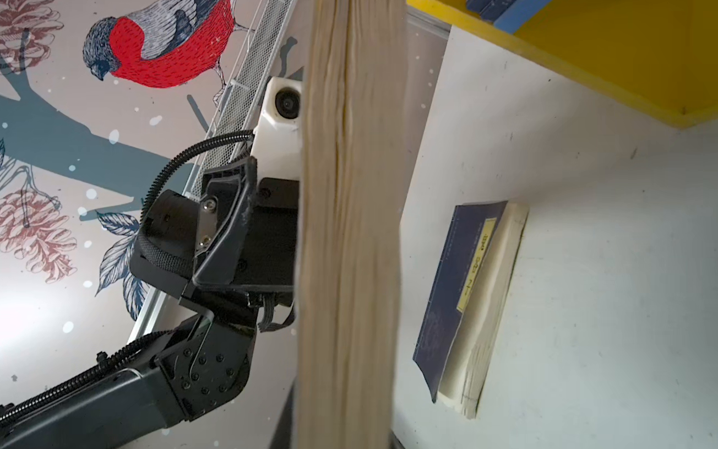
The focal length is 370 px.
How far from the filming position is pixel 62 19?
617 millimetres

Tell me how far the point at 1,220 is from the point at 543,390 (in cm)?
80.6

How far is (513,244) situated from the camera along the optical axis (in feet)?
1.181

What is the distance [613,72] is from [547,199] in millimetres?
136

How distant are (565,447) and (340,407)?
264 mm

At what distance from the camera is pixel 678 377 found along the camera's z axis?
0.712 feet

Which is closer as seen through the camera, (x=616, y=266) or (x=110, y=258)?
(x=616, y=266)

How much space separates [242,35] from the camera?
2.298 ft

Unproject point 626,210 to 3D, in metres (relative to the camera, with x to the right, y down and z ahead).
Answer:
(0.181, -0.011, 0.268)

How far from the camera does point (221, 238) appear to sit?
0.190 m

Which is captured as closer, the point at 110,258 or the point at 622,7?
the point at 622,7

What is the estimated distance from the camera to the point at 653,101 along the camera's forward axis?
0.230 metres

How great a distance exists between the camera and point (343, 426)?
6.6cm

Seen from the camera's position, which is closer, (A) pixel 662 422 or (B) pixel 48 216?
(A) pixel 662 422

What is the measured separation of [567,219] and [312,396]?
0.306 meters

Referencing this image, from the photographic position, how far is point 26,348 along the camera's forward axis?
23.41 inches

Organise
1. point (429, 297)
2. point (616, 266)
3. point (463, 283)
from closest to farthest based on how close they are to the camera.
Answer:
point (616, 266)
point (463, 283)
point (429, 297)

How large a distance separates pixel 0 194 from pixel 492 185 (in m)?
0.782

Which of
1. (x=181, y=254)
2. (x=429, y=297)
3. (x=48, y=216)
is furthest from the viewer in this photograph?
(x=48, y=216)

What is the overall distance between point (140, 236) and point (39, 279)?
488mm

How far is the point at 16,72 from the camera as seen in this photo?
0.597m

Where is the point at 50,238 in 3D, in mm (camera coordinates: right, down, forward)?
(-533, 22, 607)

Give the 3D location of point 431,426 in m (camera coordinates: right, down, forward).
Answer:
(0.073, 0.193, 0.418)
